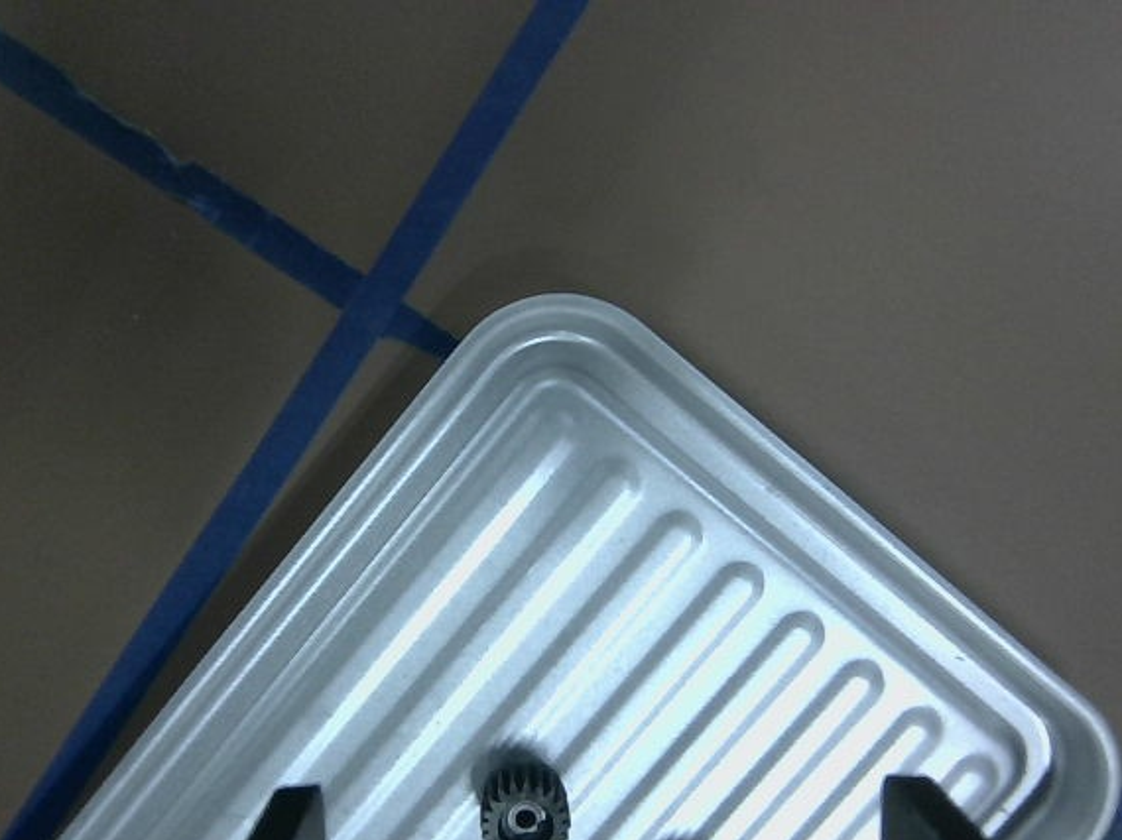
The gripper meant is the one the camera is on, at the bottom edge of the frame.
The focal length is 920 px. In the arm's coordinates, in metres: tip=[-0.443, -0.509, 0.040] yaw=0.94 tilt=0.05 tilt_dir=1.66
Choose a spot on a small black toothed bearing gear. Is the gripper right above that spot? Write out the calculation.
Small black toothed bearing gear: pixel (522, 795)
Spot straight below the gripper: (568, 687)
Gap right in the picture: about -0.012 m
Gap up in the picture: about -0.022 m
Picture right, in the arm's axes = (cos(yaw), sin(yaw)) = (cos(0.94), sin(0.94)) = (0.590, 0.808)
Picture up, in the arm's axes = (-sin(yaw), cos(yaw)) = (-0.808, 0.590)
Move = gap right * picture right + gap up * picture up = -0.012 * (0.590, 0.808) + (-0.022) * (-0.808, 0.590) = (0.011, -0.023) m
Goal = tip + move = (-0.443, -0.509) + (0.011, -0.023) = (-0.432, -0.532) m
Length of the move = sqrt(0.011^2 + (-0.023)^2) = 0.025 m
Lined up (within 0.02 m)? 0.025 >= 0.02, so no
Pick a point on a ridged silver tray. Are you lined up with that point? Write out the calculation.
Ridged silver tray: pixel (579, 565)
Spot straight below the gripper: (568, 687)
Gap right in the picture: about 0.003 m
Gap up in the picture: about 0.031 m
Picture right, in the arm's axes = (cos(yaw), sin(yaw)) = (cos(0.94), sin(0.94)) = (0.590, 0.808)
Picture up, in the arm's axes = (-sin(yaw), cos(yaw)) = (-0.808, 0.590)
Move = gap right * picture right + gap up * picture up = 0.003 * (0.590, 0.808) + 0.031 * (-0.808, 0.590) = (-0.023, 0.021) m
Goal = tip + move = (-0.443, -0.509) + (-0.023, 0.021) = (-0.466, -0.488) m
Length of the move = sqrt((-0.023)^2 + 0.021^2) = 0.031 m
Lined up (within 0.02 m)? 0.031 >= 0.02, so no
